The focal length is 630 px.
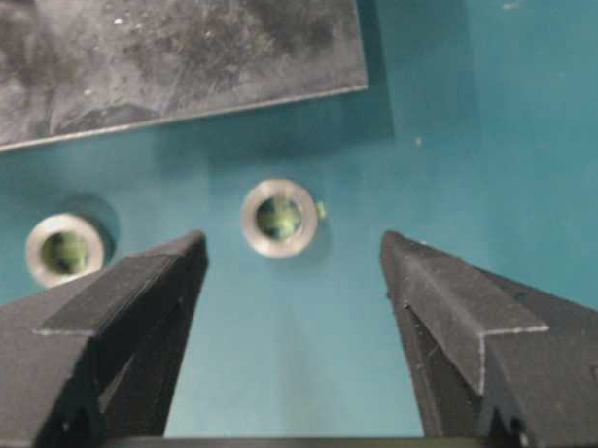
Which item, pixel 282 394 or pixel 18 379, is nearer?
pixel 18 379

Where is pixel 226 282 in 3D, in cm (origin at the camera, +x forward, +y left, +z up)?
(21.6, 2.5, -2.0)

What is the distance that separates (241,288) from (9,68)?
9.8cm

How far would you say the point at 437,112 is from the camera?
211 millimetres

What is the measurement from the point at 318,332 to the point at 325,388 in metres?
0.020

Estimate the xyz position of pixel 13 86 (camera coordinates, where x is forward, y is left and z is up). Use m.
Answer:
(0.182, 0.082, 0.039)

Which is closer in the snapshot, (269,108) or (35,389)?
(35,389)

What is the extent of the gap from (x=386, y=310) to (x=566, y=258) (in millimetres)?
64

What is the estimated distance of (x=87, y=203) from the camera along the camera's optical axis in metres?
0.212

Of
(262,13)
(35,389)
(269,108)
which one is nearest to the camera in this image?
(35,389)

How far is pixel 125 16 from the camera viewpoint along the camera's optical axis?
181 millimetres

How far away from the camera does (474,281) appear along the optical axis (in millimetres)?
109

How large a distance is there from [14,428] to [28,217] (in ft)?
0.520

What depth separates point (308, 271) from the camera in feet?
0.710

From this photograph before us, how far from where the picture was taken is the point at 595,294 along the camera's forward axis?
0.721ft

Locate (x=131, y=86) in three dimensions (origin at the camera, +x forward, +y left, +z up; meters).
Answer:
(0.183, 0.048, 0.040)

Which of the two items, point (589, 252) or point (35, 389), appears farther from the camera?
point (589, 252)

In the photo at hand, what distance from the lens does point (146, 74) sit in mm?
183

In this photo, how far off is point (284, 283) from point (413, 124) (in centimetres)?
6.9

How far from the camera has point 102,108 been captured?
184mm

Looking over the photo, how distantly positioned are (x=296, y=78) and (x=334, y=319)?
8.4 cm

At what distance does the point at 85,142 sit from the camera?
209 mm

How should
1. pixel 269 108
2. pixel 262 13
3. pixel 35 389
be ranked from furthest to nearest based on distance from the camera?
1. pixel 269 108
2. pixel 262 13
3. pixel 35 389
